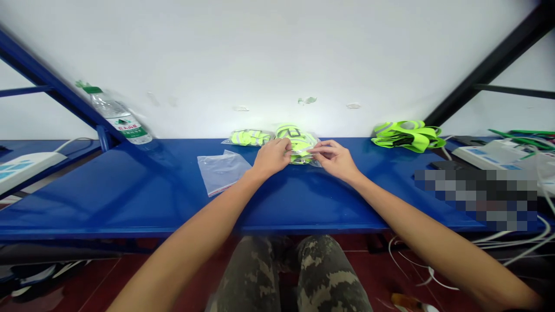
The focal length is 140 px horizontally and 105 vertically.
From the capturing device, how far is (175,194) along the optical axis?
23.55 inches

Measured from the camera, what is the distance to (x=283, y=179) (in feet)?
1.234

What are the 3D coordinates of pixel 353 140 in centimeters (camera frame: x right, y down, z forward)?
(33.3, -9.5, 59.0)

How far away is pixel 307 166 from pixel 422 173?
0.285m

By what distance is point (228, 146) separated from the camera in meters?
0.527

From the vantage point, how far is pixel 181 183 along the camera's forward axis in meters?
0.613

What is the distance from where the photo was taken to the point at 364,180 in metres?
0.270

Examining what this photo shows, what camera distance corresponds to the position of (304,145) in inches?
13.83

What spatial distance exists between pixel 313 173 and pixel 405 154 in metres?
0.385

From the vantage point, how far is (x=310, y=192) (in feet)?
1.158

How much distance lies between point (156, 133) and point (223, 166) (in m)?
0.394

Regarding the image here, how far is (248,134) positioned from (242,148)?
0.081 metres

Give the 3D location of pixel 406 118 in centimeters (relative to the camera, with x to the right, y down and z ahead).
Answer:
(47.0, -18.5, 49.5)

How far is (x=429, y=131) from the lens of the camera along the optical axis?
1.422 feet

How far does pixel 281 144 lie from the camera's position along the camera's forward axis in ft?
0.999

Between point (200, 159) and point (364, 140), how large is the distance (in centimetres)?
61.3

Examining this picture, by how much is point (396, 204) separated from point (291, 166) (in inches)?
9.15

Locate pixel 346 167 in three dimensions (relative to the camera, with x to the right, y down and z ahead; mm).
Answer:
(142, 30, 279)
